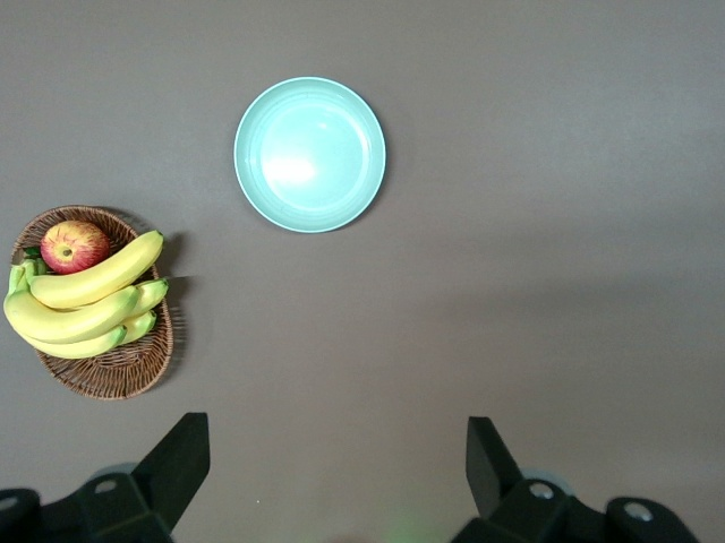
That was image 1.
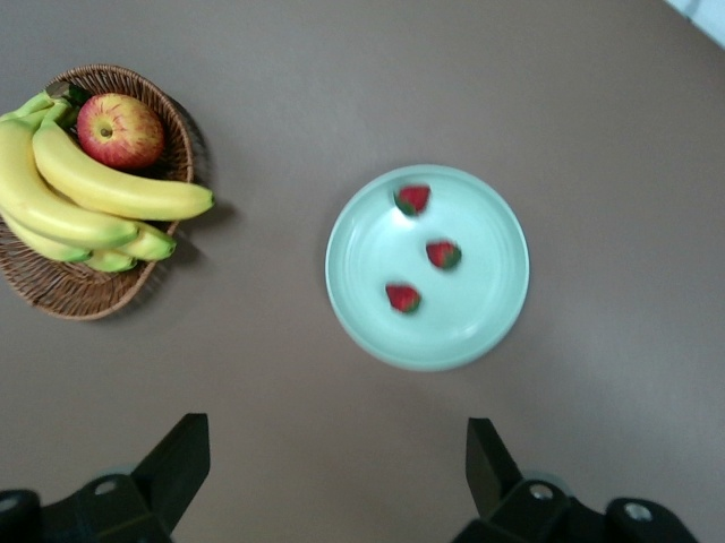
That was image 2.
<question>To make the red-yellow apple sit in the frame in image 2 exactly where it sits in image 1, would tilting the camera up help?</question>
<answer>yes</answer>
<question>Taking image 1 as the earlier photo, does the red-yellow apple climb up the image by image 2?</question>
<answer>yes</answer>
